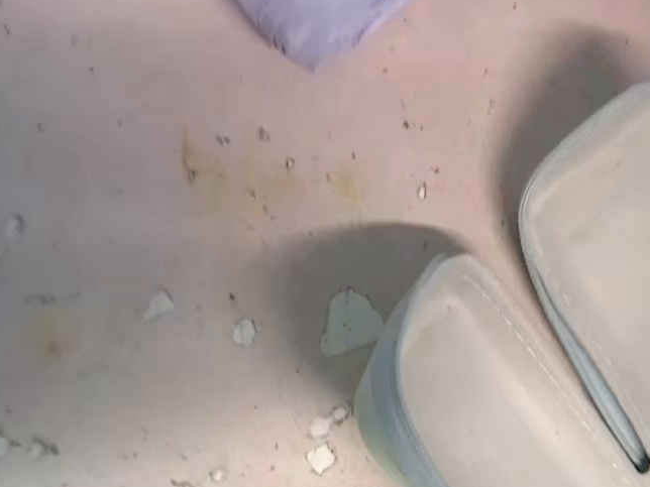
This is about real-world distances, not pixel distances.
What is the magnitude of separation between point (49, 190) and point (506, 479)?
0.507 ft

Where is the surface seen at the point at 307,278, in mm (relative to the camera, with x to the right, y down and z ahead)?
(-3, 11, 202)

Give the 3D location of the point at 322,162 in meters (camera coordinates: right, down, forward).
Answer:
(0.001, -0.022, 0.207)

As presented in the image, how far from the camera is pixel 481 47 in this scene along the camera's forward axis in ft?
0.754

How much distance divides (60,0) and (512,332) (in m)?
0.157

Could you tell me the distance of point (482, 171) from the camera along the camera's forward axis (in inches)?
8.81

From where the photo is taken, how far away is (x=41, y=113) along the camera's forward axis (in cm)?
18.6

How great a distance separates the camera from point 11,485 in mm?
174

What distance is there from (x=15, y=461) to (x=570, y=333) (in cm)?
16.6

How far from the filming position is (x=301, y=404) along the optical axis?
19.7 cm

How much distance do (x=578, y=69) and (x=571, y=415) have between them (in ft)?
0.391

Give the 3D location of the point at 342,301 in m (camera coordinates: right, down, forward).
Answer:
(0.007, 0.017, 0.204)

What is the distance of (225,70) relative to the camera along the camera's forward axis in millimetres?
201

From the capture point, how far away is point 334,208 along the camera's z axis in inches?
8.14

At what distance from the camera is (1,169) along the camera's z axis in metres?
0.182

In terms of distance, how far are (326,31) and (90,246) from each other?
0.257ft

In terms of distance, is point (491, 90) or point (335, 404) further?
point (491, 90)

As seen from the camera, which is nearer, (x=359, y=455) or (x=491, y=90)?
(x=359, y=455)

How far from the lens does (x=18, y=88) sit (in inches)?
7.29

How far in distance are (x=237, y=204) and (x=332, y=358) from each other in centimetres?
4.9
